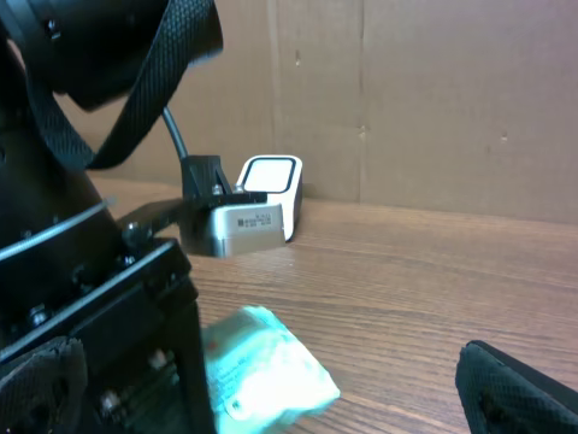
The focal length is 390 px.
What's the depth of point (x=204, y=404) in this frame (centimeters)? 15 centimeters
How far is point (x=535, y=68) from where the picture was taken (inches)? 19 inches
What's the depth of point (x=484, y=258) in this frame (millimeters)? 479 millimeters
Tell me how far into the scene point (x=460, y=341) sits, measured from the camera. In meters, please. 0.36 meters
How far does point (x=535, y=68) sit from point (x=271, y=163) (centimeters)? 36 centimeters
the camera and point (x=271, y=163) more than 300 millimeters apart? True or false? true
